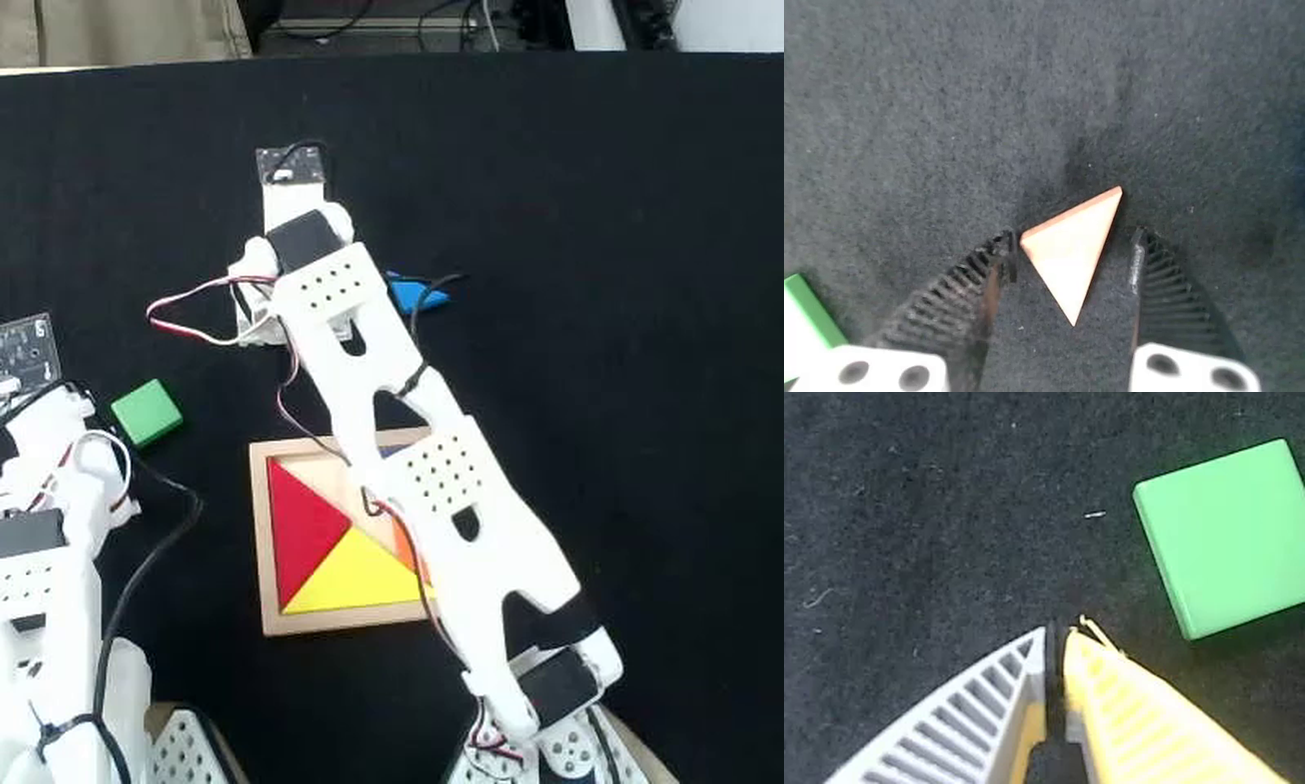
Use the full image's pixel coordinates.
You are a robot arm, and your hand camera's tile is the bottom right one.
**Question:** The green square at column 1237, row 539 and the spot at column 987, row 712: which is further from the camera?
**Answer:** green square at column 1237, row 539

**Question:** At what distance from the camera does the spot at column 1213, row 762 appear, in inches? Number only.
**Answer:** 3.7

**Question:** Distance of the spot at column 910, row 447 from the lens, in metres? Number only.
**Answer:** 0.154

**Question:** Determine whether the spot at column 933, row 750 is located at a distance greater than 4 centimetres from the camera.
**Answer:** Yep.

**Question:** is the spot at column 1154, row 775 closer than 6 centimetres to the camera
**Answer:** Nope.

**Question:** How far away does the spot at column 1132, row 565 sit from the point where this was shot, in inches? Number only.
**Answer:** 5.9

